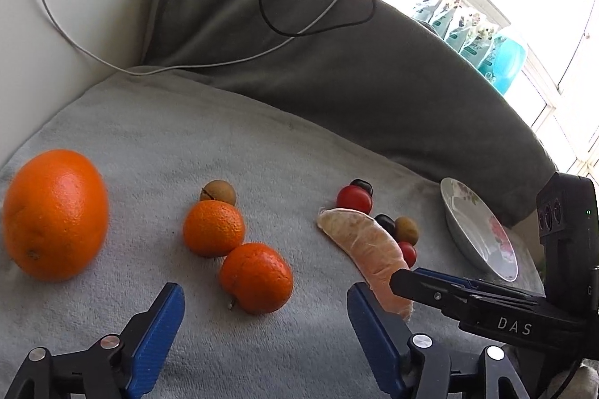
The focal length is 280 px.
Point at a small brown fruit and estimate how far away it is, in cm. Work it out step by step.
Position in the image: (218, 193)
Opposite edges: (202, 188), (236, 194)
Apparent span = sqrt((236 - 202)**2 + (194 - 188)**2) = 35 px
Actual span ~ 2.4 cm
Depth = focal length * actual span / apparent span = 280 * 2.4 / 35 = 19.2 cm
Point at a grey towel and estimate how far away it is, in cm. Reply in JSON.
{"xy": [183, 131], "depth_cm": 23.6}
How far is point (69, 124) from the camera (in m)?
0.19
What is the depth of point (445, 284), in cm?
13.9
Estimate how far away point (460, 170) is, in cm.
38.9
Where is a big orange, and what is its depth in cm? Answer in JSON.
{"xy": [54, 214], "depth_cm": 9.3}
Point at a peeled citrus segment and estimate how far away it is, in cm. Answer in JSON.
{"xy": [366, 247], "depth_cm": 20.6}
